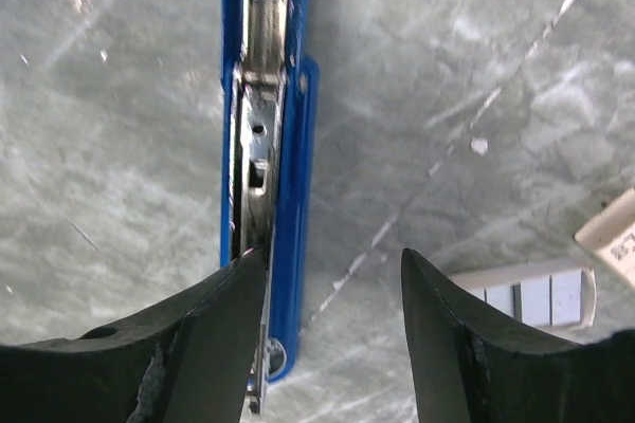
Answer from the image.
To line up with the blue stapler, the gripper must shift left.
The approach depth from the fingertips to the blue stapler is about 1 inch.
